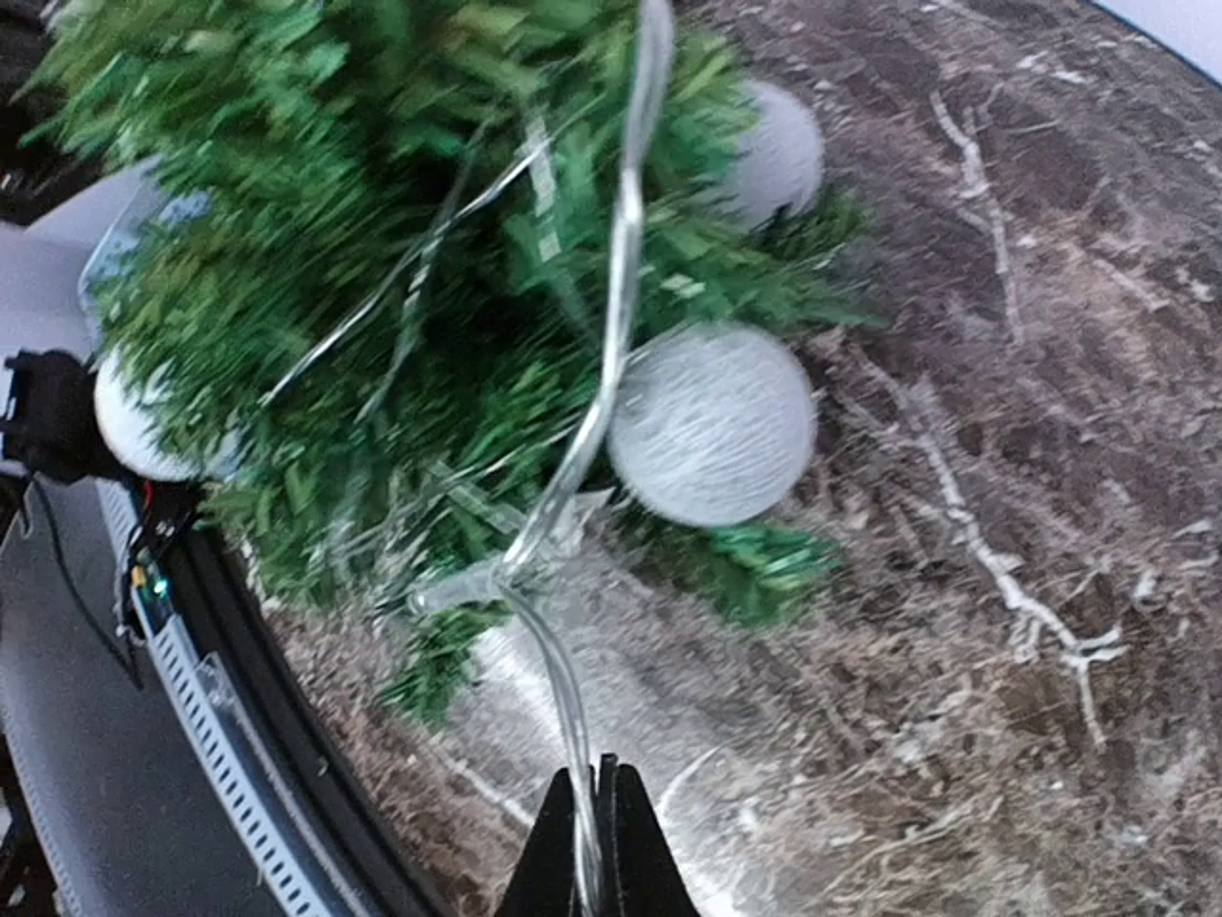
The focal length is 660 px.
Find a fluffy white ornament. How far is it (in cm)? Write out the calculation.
Position in the image: (711, 444)
Opposite edges: (712, 325), (712, 526)
Span in the image = 526 − 325 = 201 px
Physical span ≈ 4.7 cm
Depth = focal length × physical span ÷ span in the image = 660 × 4.7 ÷ 201 = 15.4 cm
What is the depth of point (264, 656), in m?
0.38
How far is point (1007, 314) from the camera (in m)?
0.28
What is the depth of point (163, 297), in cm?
10.4
